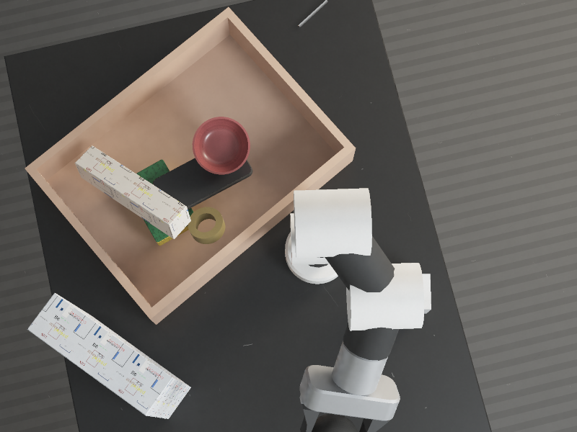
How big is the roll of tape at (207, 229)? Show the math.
True size ~ 5.8 cm
Edges: (198, 209), (214, 242)
Size in pixels = sqrt((214 - 198)**2 + (242 - 209)**2) = 37 px
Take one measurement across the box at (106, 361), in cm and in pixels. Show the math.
True size ~ 6.0 cm
Edges: (94, 378), (123, 339)
Size in pixels = sqrt((123 - 94)**2 + (378 - 339)**2) = 49 px
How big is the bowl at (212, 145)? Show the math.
True size ~ 8.6 cm
Edges: (192, 145), (249, 145)
Size in pixels = 249 - 192 = 57 px
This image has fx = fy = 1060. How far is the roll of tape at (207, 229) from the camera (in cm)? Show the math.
Depth = focal length * true size / size in pixels = 1060 * 5.8 / 37 = 166.2 cm
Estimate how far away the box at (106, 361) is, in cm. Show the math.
Depth = focal length * true size / size in pixels = 1060 * 6.0 / 49 = 129.8 cm
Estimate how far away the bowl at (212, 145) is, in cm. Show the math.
Depth = focal length * true size / size in pixels = 1060 * 8.6 / 57 = 159.9 cm
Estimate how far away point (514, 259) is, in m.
2.590
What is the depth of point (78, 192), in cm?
165.7
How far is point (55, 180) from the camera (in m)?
1.661
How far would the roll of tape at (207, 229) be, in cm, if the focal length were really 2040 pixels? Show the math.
Depth = focal length * true size / size in pixels = 2040 * 5.8 / 37 = 319.8 cm
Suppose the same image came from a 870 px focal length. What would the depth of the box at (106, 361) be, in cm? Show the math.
Depth = focal length * true size / size in pixels = 870 * 6.0 / 49 = 106.5 cm
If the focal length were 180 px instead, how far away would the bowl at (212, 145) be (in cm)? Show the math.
Depth = focal length * true size / size in pixels = 180 * 8.6 / 57 = 27.2 cm
